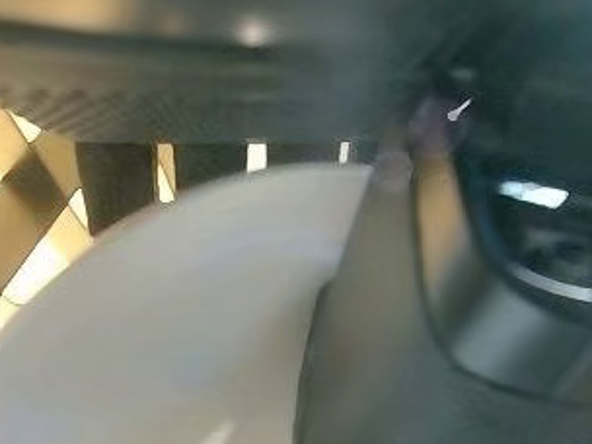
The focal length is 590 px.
Q: Report the depth value at the spot at x=164, y=226.
A: Around 69 millimeters.
Q: Report the depth value at the spot at x=316, y=330.
A: Around 75 millimeters.
Q: Report the depth value at the spot at x=536, y=392.
A: Around 55 millimeters.
Q: Report the depth value at the spot at x=170, y=328.
A: Around 71 millimeters.
Q: Report the depth value at the spot at x=129, y=345.
A: Around 68 millimeters.
Q: Report the depth value at the spot at x=217, y=28.
A: Around 82 millimeters.
